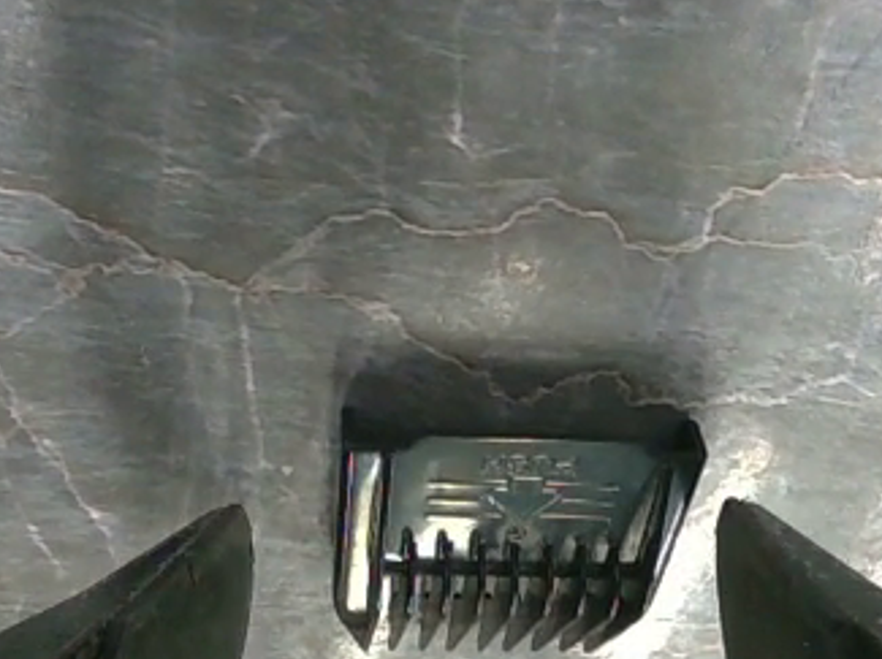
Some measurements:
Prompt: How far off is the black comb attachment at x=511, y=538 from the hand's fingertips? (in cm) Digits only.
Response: 0.4

